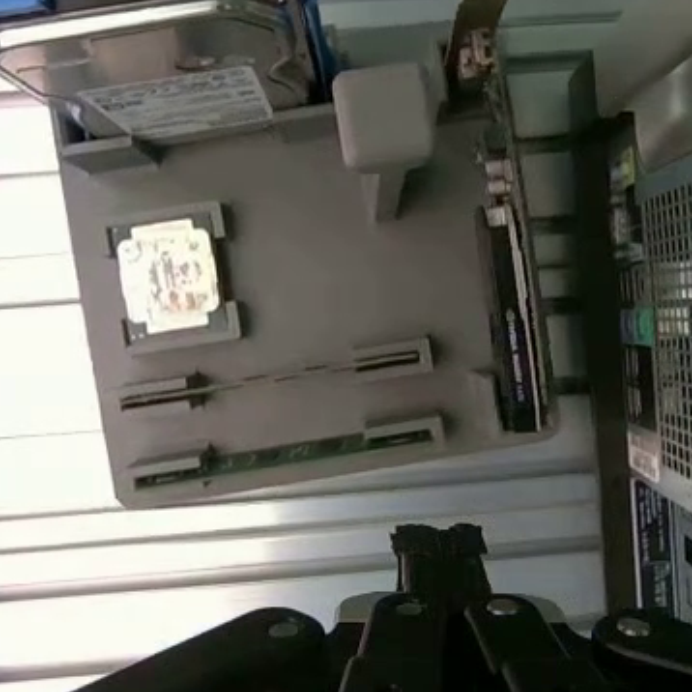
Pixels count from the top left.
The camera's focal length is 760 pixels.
**Is the square silver processor chip @ (167, 265)'s width under 4in? (Y/N)**
Y

**Depth to the square silver processor chip @ (167, 265), please. Tell me briefly.**
Maybe 13.7in.

